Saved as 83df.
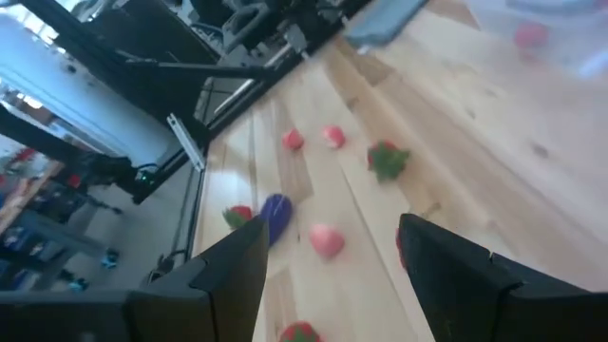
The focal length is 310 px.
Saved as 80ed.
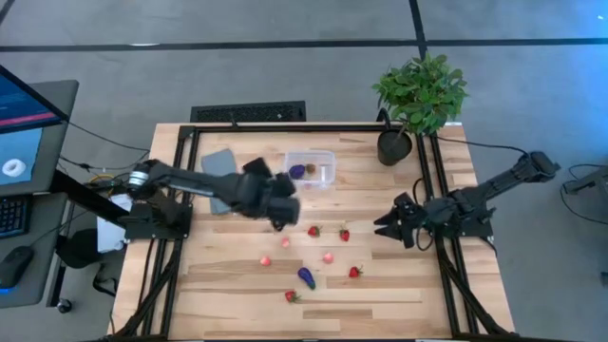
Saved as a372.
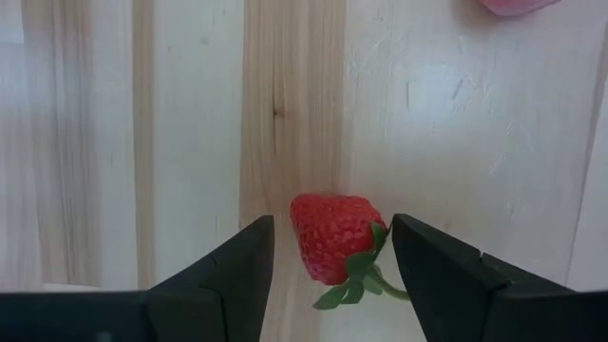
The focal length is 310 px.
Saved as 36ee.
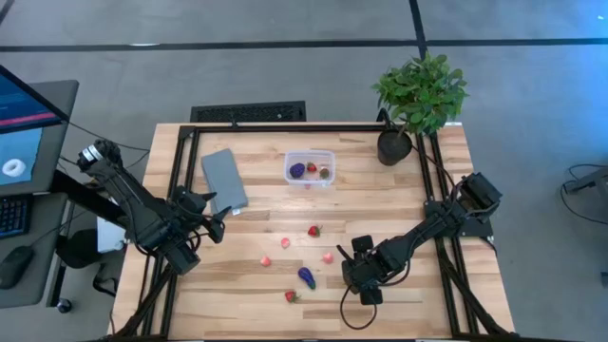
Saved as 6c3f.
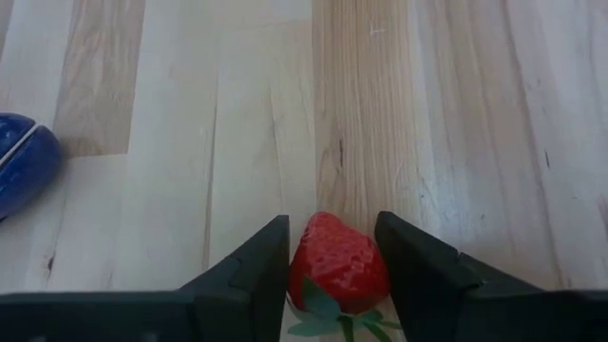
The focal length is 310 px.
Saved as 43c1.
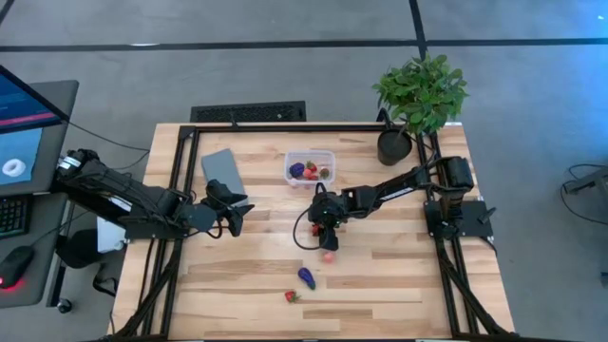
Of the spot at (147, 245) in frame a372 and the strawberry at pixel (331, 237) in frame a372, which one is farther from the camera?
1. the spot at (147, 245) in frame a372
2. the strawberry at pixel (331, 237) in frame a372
1
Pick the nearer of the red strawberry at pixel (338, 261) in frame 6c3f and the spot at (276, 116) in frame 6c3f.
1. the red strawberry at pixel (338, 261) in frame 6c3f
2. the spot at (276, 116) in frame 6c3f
1
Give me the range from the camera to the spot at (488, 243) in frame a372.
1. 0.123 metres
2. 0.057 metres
1
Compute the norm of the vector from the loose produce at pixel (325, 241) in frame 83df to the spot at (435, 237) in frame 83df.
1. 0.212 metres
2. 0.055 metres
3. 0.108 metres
1
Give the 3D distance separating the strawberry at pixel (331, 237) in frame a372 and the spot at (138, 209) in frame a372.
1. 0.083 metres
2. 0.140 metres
1
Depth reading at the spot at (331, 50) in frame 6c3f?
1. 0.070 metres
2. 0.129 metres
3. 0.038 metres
2
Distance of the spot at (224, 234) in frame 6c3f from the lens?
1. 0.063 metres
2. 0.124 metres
2
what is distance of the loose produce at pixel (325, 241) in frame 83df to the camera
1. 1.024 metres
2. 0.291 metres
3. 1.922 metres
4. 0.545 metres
2
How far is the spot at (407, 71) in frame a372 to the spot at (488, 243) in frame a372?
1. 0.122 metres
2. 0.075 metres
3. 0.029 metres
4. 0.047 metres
2
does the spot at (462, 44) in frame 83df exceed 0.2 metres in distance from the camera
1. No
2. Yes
2
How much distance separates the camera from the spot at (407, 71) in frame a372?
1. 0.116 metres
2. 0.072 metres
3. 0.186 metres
1
